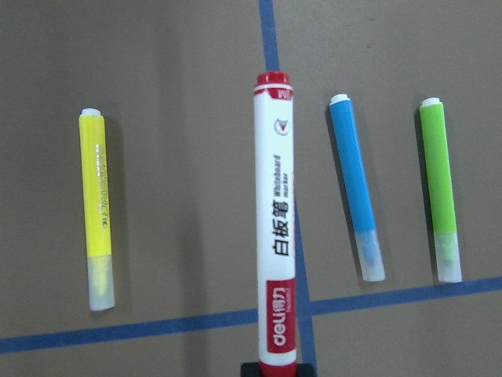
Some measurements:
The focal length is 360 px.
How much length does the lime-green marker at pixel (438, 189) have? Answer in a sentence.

The true length of the lime-green marker at pixel (438, 189), not its pixel size, is 13.4 centimetres.

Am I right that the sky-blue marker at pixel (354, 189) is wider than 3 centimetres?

no

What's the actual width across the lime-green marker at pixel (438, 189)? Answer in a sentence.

To fit around the lime-green marker at pixel (438, 189), the fingers should spread 1.6 centimetres.

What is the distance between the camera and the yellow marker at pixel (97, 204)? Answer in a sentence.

The yellow marker at pixel (97, 204) is at a depth of 24.1 centimetres.

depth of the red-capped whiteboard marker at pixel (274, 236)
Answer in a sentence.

From the viewpoint of this photo, the red-capped whiteboard marker at pixel (274, 236) is 13.7 centimetres away.

